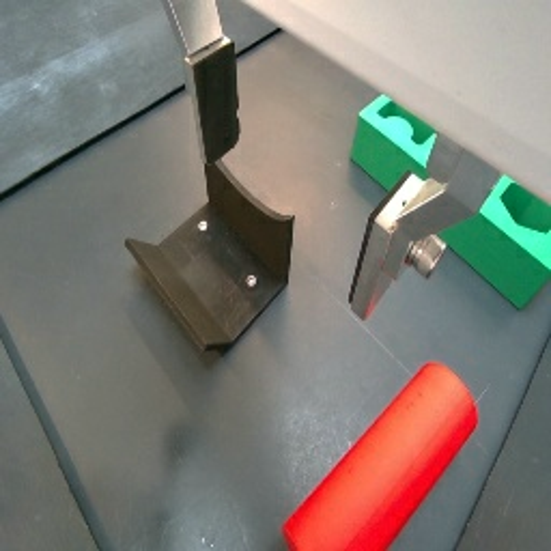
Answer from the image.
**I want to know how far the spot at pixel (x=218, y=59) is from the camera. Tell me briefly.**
Estimated at 0.144m.

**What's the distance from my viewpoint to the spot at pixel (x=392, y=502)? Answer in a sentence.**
It's about 0.215m away.

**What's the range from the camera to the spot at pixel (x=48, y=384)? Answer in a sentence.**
The spot at pixel (x=48, y=384) sits about 0.292m away.

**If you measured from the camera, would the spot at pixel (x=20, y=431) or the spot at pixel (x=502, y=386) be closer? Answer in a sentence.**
The spot at pixel (x=20, y=431) is closest.

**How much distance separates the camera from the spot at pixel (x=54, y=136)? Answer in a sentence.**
The camera is 0.407m from the spot at pixel (x=54, y=136).

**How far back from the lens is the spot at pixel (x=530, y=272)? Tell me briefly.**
About 0.314m.

